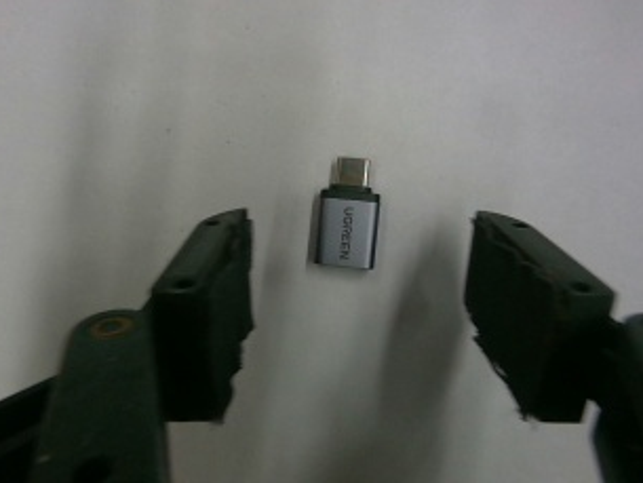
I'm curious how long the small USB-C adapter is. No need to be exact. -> 0.03 metres
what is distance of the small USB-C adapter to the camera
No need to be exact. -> 0.11 metres
